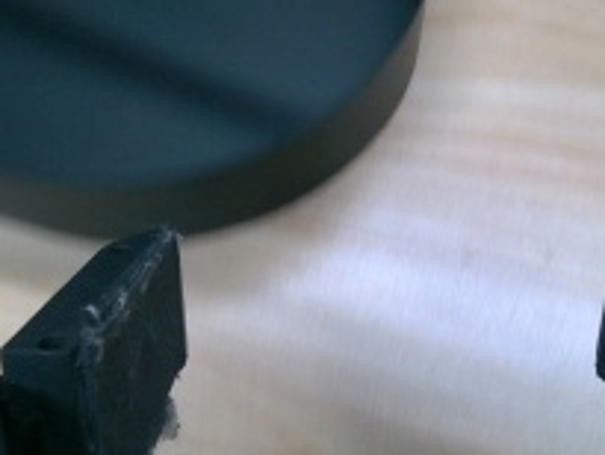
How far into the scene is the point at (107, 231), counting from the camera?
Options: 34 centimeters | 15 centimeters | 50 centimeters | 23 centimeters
15 centimeters
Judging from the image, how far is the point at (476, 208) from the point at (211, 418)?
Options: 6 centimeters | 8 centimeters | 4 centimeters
8 centimeters
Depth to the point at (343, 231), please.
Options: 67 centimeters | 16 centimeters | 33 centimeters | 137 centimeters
16 centimeters
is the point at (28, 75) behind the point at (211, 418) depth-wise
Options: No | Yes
Yes
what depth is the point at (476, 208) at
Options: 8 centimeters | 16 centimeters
16 centimeters
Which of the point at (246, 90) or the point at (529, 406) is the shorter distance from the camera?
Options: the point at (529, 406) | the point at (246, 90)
the point at (529, 406)
